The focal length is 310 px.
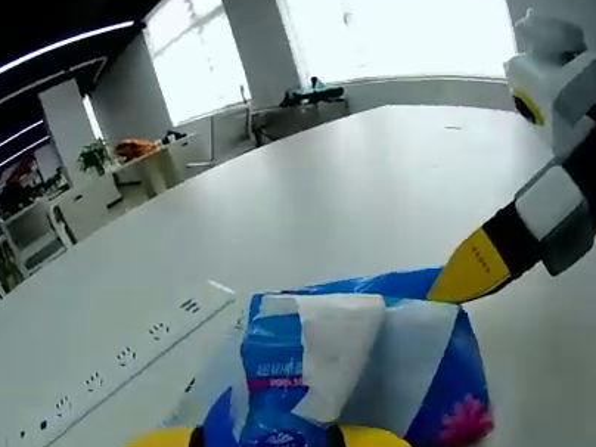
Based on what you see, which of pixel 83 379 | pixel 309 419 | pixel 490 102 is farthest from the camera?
pixel 490 102

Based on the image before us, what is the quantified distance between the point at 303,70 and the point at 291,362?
3.117m

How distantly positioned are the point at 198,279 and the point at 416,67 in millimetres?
2333

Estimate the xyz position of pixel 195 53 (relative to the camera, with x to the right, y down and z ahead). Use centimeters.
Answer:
(-127.0, -231.1, 354.9)

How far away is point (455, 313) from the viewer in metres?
0.125

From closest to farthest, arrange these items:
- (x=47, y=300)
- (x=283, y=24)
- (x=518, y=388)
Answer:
(x=518, y=388)
(x=47, y=300)
(x=283, y=24)

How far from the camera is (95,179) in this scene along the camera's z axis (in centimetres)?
269.3

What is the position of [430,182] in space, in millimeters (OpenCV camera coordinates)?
(215, -74, 480)

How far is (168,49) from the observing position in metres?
3.764

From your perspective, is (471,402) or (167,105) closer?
(471,402)

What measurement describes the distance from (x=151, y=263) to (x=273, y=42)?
3071 millimetres

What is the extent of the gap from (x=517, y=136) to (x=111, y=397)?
1021mm

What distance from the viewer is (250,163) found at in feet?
3.005

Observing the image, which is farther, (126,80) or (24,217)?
(126,80)

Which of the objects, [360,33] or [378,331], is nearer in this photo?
[378,331]

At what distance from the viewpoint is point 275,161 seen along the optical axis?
0.844 m

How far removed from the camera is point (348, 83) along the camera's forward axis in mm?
2427

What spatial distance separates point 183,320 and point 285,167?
1.703ft

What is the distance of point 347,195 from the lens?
0.489m

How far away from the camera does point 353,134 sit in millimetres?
956

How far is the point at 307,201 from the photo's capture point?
0.502 metres

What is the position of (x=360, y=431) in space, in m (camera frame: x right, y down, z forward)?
(0.023, 0.069, 0.088)

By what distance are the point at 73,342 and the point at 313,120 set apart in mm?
2356
